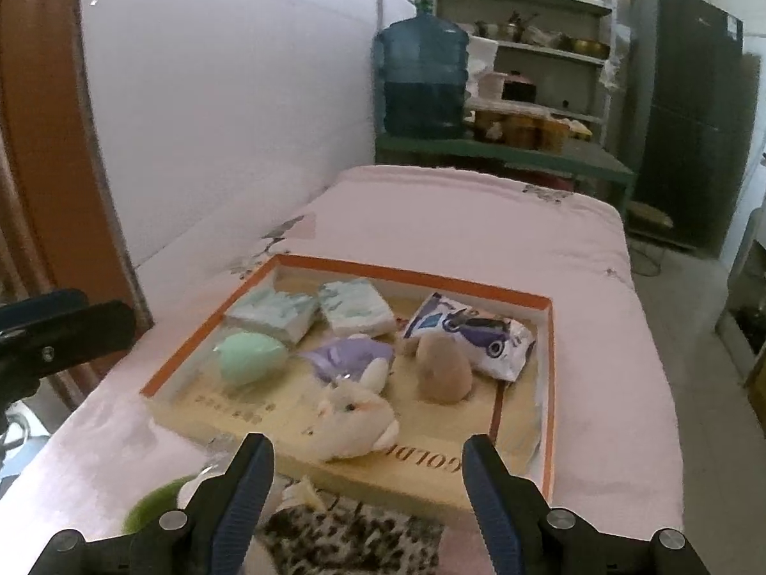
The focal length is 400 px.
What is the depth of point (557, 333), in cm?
36.5
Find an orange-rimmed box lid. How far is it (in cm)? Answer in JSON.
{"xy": [549, 362], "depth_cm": 29.9}
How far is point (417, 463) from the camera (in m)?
0.26
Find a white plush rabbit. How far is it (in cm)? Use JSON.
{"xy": [355, 419], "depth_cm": 24.5}
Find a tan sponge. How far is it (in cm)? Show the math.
Position in the image: (442, 371)
Edge pixels: (439, 330), (447, 404)
Size in the image = √((447 − 439)² + (404 − 330)²) = 74 px
Actual size ≈ 5.5 cm
Distance from the camera = focal length × actual size ÷ size in the image = 400 × 5.5 ÷ 74 = 29.7 cm
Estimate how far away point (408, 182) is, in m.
0.68
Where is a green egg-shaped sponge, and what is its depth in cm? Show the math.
Position in the image: (246, 356)
Edge pixels: (218, 367), (283, 344)
Size in the image = √((283 − 218)² + (367 − 344)²) = 69 px
Actual size ≈ 5.6 cm
Distance from the camera = focal length × actual size ÷ size in the image = 400 × 5.6 ÷ 69 = 32.5 cm
